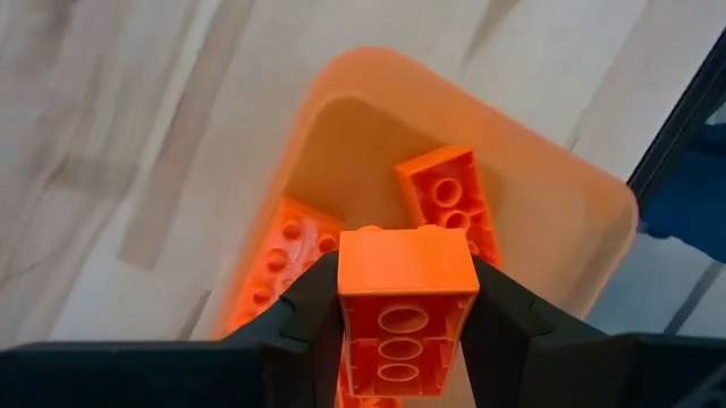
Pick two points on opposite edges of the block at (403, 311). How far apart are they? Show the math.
Actual size: about 2.9 cm
Edge pixels: (343, 312), (469, 310)
Size in the image = sqrt((469 - 343)^2 + (312 - 310)^2) = 126 px
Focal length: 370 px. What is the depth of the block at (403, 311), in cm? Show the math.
Distance = focal length * actual size / size in the image = 370 * 2.9 / 126 = 8.5 cm
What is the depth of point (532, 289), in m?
0.223
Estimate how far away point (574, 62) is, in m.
0.188
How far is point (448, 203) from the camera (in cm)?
15.9
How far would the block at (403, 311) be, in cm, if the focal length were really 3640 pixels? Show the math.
Distance = focal length * actual size / size in the image = 3640 * 2.9 / 126 = 83.8 cm
